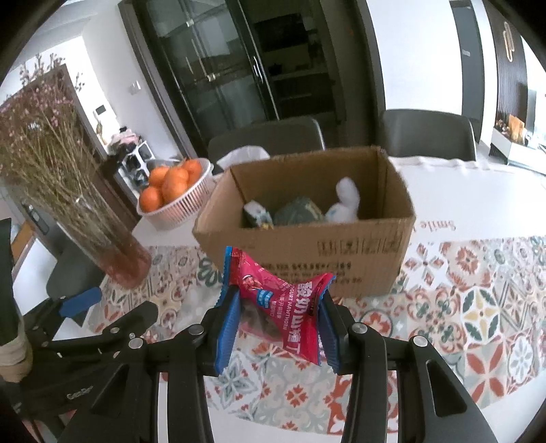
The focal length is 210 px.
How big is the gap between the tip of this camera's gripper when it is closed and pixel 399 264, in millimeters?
152

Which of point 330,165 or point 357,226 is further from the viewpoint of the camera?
point 330,165

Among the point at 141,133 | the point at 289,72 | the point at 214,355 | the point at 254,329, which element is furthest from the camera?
the point at 289,72

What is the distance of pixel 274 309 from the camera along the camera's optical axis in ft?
0.33

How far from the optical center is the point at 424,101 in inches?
34.34

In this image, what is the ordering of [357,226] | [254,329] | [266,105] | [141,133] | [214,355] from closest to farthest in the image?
[214,355] < [254,329] < [357,226] < [266,105] < [141,133]

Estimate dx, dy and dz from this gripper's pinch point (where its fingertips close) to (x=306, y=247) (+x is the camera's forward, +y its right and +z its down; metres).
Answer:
(0.075, 0.028, -0.024)

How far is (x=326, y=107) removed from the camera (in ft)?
8.78

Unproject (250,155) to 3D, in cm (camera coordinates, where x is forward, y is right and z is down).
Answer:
(44.5, -5.7, -17.6)

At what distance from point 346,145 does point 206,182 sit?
139.0 centimetres

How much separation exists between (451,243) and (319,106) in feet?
10.19

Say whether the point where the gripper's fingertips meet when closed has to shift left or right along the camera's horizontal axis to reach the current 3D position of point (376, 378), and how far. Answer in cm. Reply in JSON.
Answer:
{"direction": "right", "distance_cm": 2.9}

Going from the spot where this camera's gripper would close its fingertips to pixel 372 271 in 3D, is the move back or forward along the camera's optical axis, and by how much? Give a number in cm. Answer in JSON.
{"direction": "forward", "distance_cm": 8.9}

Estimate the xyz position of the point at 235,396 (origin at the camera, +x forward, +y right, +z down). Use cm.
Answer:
(21.9, -5.6, 22.0)

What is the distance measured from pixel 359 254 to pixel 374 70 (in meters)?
1.26

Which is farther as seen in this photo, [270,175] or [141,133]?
[141,133]

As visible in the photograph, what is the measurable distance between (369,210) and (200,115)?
5.221 feet

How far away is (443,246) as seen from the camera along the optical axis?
27.9 cm

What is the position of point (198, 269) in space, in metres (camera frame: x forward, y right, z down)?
(0.396, -0.155, 0.069)

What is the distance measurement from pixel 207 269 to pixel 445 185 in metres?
0.56

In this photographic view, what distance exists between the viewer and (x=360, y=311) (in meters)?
0.26

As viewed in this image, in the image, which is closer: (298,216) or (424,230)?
(298,216)

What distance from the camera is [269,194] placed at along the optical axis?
1.122ft

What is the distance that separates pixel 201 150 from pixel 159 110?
1.737ft

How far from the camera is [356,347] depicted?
6.5cm

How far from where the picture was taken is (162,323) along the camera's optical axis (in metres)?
0.33

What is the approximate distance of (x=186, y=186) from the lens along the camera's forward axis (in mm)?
477
